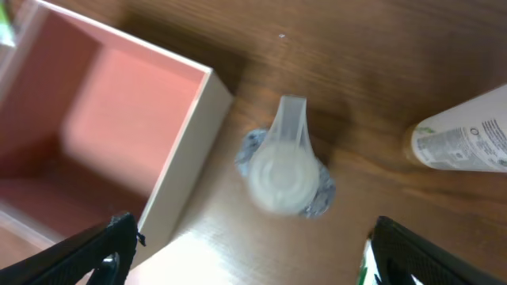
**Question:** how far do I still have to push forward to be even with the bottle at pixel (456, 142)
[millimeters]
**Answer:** 96 millimeters

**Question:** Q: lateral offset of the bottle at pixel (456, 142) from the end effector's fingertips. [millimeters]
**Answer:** 148 millimeters right

